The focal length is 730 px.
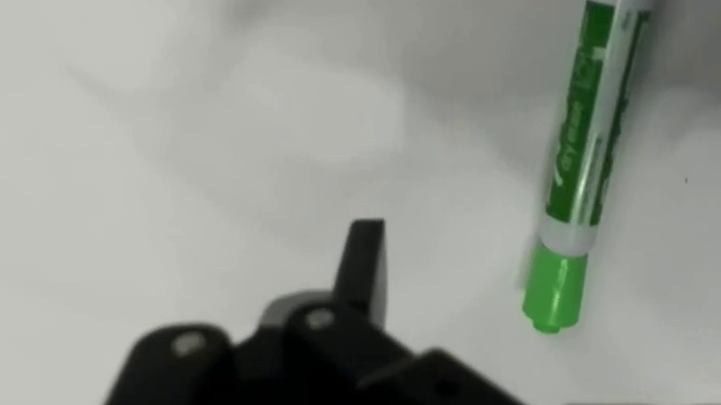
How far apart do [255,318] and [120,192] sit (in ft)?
0.21

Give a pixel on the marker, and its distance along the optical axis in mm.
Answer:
(592, 113), 207 mm

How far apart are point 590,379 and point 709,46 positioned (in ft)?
0.39

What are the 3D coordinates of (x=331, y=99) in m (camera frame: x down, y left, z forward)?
(-0.033, 0.009, 0.232)

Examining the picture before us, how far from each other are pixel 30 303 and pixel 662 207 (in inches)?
8.82

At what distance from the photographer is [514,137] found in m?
0.22

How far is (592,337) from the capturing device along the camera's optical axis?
0.791ft

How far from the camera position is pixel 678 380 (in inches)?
9.45

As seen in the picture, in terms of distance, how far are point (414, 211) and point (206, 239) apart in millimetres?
72

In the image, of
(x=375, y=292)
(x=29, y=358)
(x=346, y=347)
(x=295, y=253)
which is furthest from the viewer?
(x=29, y=358)

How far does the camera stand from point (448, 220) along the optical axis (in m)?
0.24

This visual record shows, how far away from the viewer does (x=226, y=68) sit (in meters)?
0.23

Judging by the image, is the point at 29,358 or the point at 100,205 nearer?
the point at 100,205

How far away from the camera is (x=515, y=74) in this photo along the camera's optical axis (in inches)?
8.55

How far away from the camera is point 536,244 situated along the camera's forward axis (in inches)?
9.25

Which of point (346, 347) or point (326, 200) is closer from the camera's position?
point (346, 347)

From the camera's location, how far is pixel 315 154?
9.42 inches

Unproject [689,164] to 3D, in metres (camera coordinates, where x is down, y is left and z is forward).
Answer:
(-0.012, -0.101, 0.215)
